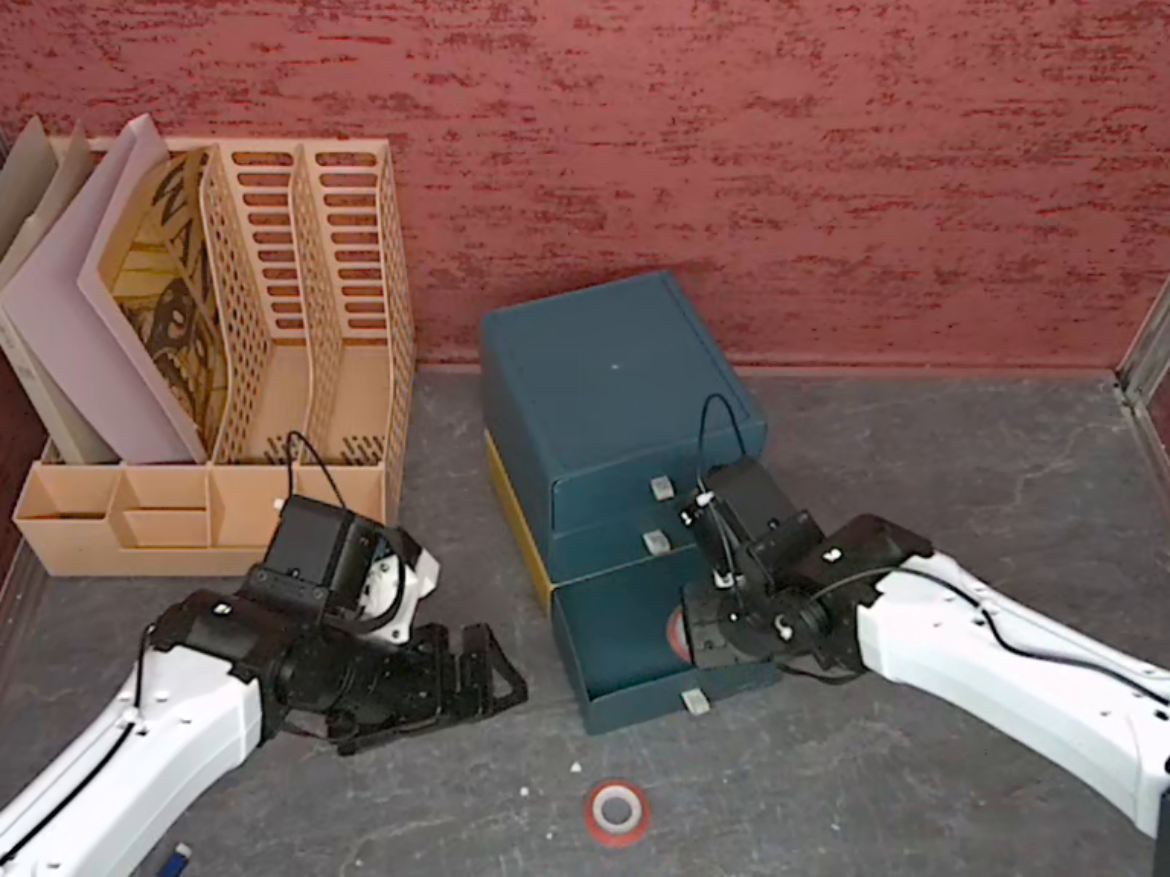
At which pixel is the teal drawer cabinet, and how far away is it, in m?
(604, 407), 0.904 m
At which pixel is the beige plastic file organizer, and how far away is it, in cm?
(291, 392), 119.3 cm
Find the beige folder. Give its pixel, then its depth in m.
(64, 439), 1.010 m
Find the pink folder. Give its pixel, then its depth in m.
(108, 411), 1.007 m
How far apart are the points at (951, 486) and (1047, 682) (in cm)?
64.9
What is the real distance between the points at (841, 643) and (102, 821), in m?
0.390
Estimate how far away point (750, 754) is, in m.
0.951
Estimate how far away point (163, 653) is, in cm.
57.3
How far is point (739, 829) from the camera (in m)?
0.907
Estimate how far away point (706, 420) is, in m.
0.699
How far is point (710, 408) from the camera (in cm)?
70.6
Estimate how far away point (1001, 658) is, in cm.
54.3
